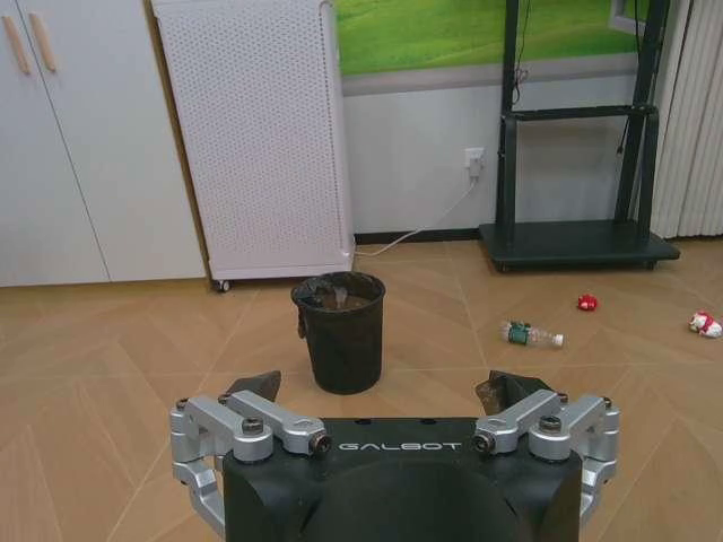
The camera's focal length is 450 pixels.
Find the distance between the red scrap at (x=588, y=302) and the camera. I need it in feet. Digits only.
4.8

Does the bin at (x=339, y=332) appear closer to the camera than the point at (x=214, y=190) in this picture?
yes

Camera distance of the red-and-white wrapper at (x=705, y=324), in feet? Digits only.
4.2

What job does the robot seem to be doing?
Probably picking up litter.

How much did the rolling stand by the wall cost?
The photo can't show what the stand cost.

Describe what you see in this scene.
A robot gripper labelled GALBOT is at the bottom of the view, facing a room with a wood-look floor. A black bin stands ahead of it, with a clear plastic bottle and two crumpled red-and-white items on the floor to the right. Behind them are white cabinets, a white perforated panel on wheels, and a dark wheeled stand.

